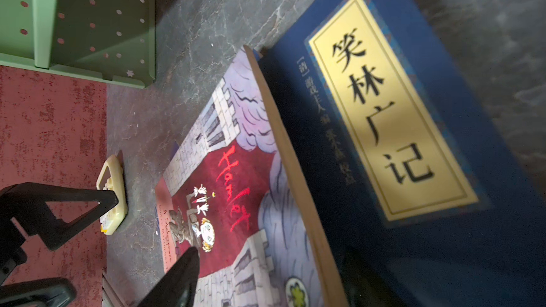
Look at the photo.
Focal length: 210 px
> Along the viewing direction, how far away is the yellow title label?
About 8.1 cm.
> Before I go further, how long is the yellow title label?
About 9.1 cm.
